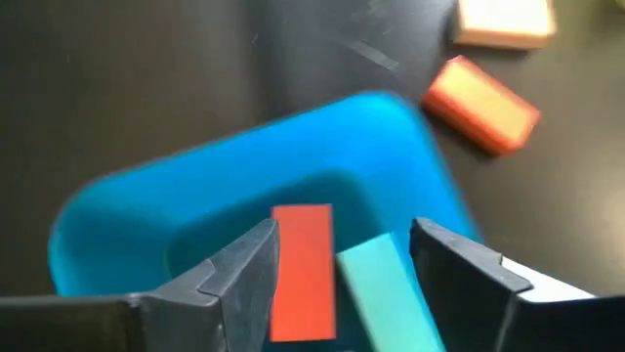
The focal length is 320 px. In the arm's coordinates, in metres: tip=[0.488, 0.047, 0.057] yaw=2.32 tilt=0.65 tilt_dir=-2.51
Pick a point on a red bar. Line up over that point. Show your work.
Red bar: at (301, 269)
Where the gripper would land: (335, 239)
Error right in the image ≈ -0.015 m
Error up in the image ≈ -0.013 m
Image right, in the arm's axes = (cos(yaw), sin(yaw)) = (cos(2.32), sin(2.32)) = (-0.681, 0.732)
Image up, in the arm's axes = (-sin(yaw), cos(yaw)) = (-0.732, -0.681)
Move = error right * image right + error up * image up = -0.015 * (-0.681, 0.732) + (-0.013) * (-0.732, -0.681) = (0.020, -0.002) m
Target = tip + move = (0.488, 0.047) + (0.020, -0.002) = (0.508, 0.045) m
Distance to move = sqrt(0.020^2 + (-0.002)^2) = 0.02010 m
Lined up to begin with (within 0.02 m)? 0.02010 >= 0.02, so no
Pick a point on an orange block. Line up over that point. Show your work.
Orange block: at (479, 105)
Where the gripper would land: (335, 239)
Error right in the image ≈ 0.083 m
Error up in the image ≈ 0.076 m
Image right, in the arm's axes = (cos(yaw), sin(yaw)) = (cos(2.32), sin(2.32)) = (-0.681, 0.732)
Image up, in the arm's axes = (-sin(yaw), cos(yaw)) = (-0.732, -0.681)
Move = error right * image right + error up * image up = 0.083 * (-0.681, 0.732) + 0.076 * (-0.732, -0.681) = (-0.112, 0.009) m
Target = tip + move = (0.488, 0.047) + (-0.112, 0.009) = (0.376, 0.056) m
Distance to move = sqrt((-0.112)^2 + 0.009^2) = 0.112 m
Lined up to begin with (within 0.02 m)? 0.112 >= 0.02, so no
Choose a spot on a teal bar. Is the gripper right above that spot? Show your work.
Teal bar: at (383, 294)
Where the gripper would land: (335, 239)
Error right in the image ≈ 0.021 m
Error up in the image ≈ -0.024 m
Image right, in the arm's axes = (cos(yaw), sin(yaw)) = (cos(2.32), sin(2.32)) = (-0.681, 0.732)
Image up, in the arm's axes = (-sin(yaw), cos(yaw)) = (-0.732, -0.681)
Move = error right * image right + error up * image up = 0.021 * (-0.681, 0.732) + (-0.024) * (-0.732, -0.681) = (0.003, 0.032) m
Target = tip + move = (0.488, 0.047) + (0.003, 0.032) = (0.491, 0.079) m
Distance to move = sqrt(0.003^2 + 0.032^2) = 0.032 m
Lined up (within 0.02 m)? 0.032 >= 0.02, so no
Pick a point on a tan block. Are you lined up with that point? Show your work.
Tan block: at (507, 22)
Where the gripper would land: (335, 239)
Error right in the image ≈ 0.110 m
Error up in the image ≈ 0.134 m
Image right, in the arm's axes = (cos(yaw), sin(yaw)) = (cos(2.32), sin(2.32)) = (-0.681, 0.732)
Image up, in the arm's axes = (-sin(yaw), cos(yaw)) = (-0.732, -0.681)
Move = error right * image right + error up * image up = 0.110 * (-0.681, 0.732) + 0.134 * (-0.732, -0.681) = (-0.173, -0.011) m
Target = tip + move = (0.488, 0.047) + (-0.173, -0.011) = (0.315, 0.036) m
Distance to move = sqrt((-0.173)^2 + (-0.011)^2) = 0.173 m
Lined up (within 0.02 m)? 0.173 >= 0.02, so no
